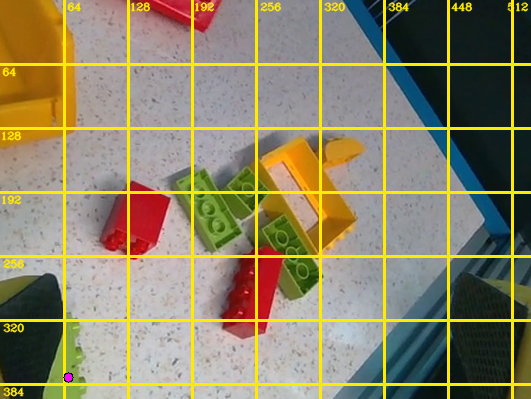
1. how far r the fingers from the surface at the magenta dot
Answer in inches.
8.3 in
